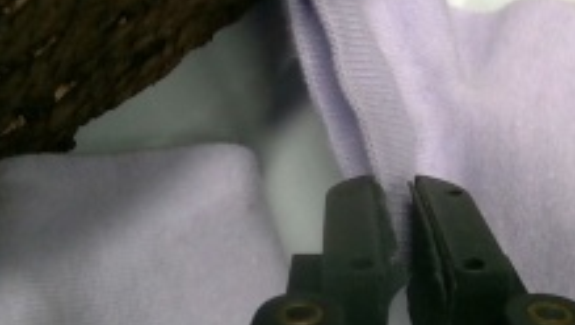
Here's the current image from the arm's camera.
Estimate how far the sock at (529, 95) lies from point (431, 155) in the physical scene. In cm, please. Just the number.
3.0
What's the camera depth reading for point (429, 266)? In cm, please. Just the number.
8.6
Does the gap between the lens and the sock at (529, 95) exceed 16 centimeters? Answer yes or no.
No
Estimate the real-world distance between point (321, 11) and point (410, 72). In cm, please. Just the number.
2.2
For point (169, 134) and point (410, 72), which is farther from the camera?
point (169, 134)
